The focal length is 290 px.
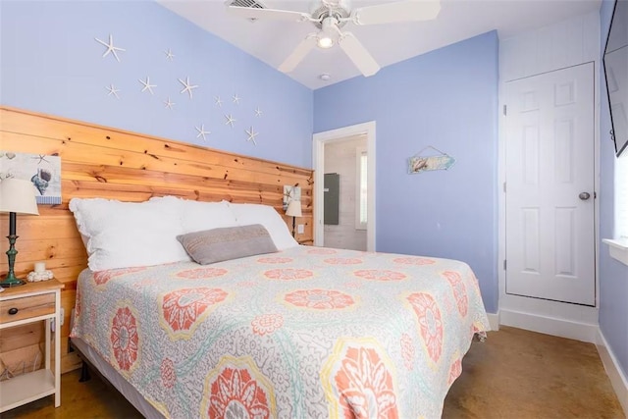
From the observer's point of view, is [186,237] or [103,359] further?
[186,237]

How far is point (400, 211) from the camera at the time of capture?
10.1 ft

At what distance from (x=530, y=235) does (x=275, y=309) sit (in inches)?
101

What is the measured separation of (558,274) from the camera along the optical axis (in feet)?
7.93

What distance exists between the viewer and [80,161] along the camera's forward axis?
1.84 meters

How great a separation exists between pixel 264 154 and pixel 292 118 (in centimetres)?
68

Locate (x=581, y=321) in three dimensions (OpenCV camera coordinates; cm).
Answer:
(213, 89, 230)

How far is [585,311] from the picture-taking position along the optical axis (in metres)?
2.30

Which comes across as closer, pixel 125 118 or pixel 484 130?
pixel 125 118

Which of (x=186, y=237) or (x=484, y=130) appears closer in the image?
(x=186, y=237)

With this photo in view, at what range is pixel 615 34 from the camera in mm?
1485

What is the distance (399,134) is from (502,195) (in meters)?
1.14

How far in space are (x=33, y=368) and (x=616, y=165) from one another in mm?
3673

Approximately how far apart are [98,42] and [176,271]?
1.65 m

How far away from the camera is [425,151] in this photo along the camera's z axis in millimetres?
2914

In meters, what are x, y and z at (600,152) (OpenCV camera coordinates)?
(2.20, -0.44, 2.22)

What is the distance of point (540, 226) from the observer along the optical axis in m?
2.48

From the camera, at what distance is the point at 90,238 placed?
1.64 metres

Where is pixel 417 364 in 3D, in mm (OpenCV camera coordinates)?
(327, 490, 914)

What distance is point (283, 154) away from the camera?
335 centimetres

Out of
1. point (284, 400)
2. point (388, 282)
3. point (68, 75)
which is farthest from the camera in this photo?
point (68, 75)

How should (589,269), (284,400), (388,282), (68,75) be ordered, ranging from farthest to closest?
(589,269), (68,75), (388,282), (284,400)

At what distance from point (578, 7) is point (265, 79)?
8.92 feet
